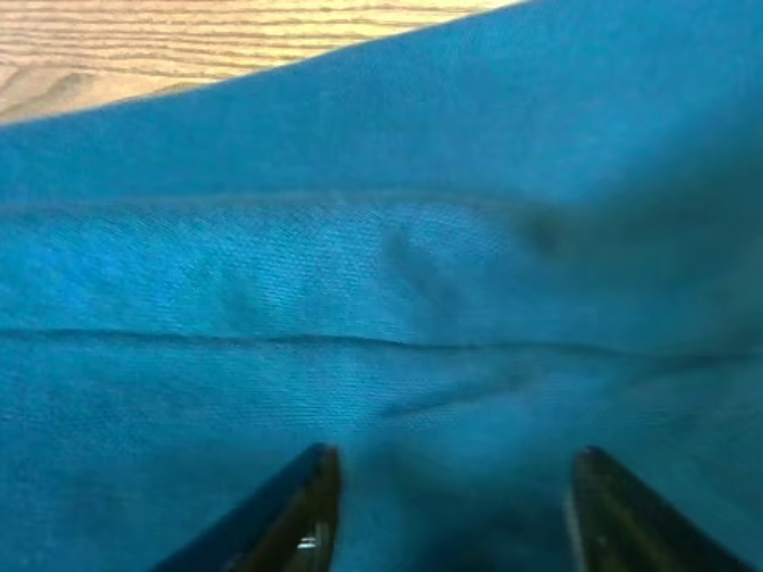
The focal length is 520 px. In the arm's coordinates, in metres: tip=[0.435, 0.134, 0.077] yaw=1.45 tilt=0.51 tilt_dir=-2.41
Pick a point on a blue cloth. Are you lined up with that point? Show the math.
Blue cloth: pixel (477, 247)
Where the gripper would land: (543, 376)
Offset right in the picture ≈ -0.022 m
Offset up in the picture ≈ 0.039 m
Picture right, in the arm's axes = (cos(yaw), sin(yaw)) = (cos(1.45), sin(1.45)) = (0.121, 0.993)
Picture up, in the arm's axes = (-sin(yaw), cos(yaw)) = (-0.993, 0.121)
Move = offset right * picture right + offset up * picture up = -0.022 * (0.121, 0.993) + 0.039 * (-0.993, 0.121) = (-0.041, -0.017) m
New position = tip + move = (0.435, 0.134) + (-0.041, -0.017) = (0.394, 0.117) m
Length of the move = sqrt((-0.041)^2 + (-0.017)^2) = 0.044 m
Lined up (within 0.02 m)? 0.044 >= 0.02, so no
